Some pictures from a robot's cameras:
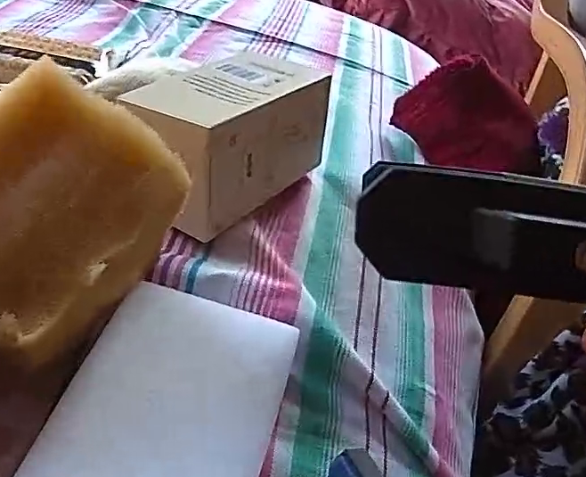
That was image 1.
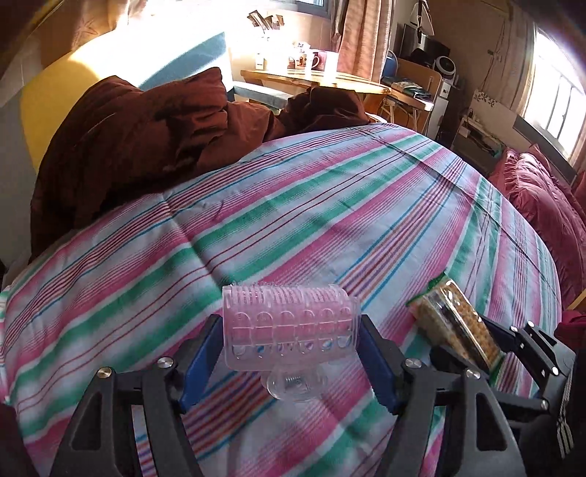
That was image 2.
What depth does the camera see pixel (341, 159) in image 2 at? 280 millimeters.
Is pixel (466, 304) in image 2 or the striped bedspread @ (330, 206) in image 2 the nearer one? Pixel (466, 304) in image 2.
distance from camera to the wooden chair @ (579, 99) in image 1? 276 millimeters.
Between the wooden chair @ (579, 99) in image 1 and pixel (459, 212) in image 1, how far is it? 245 millimeters.
